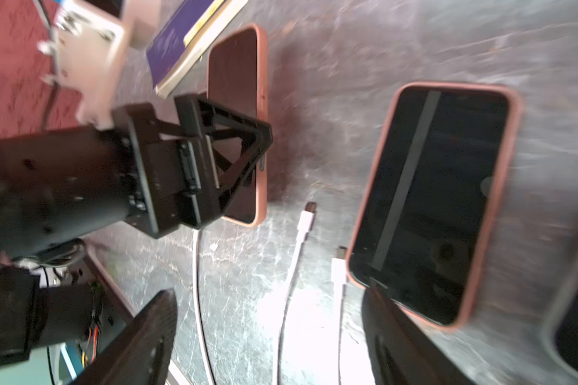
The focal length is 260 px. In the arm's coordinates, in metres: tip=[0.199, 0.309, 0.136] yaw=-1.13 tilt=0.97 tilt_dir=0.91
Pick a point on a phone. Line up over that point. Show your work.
Phone: at (429, 207)
Where the gripper would land: (357, 286)
Gap right in the picture ≈ 0.053 m
Gap up in the picture ≈ 0.048 m
Picture right, in the arm's axes = (cos(yaw), sin(yaw)) = (cos(-1.13), sin(-1.13)) = (0.427, -0.904)
Picture up, in the arm's axes = (-sin(yaw), cos(yaw)) = (0.904, 0.427)
Move = gap right · picture right + gap up · picture up = 0.053 · (0.427, -0.904) + 0.048 · (0.904, 0.427) = (0.066, -0.027) m
Target = tip + move = (0.199, 0.309) + (0.066, -0.027) = (0.265, 0.282) m
Length of the move = √(0.066² + (-0.027)²) = 0.071 m
Already lined up (within 0.02 m)? 0.071 ≥ 0.02, so no
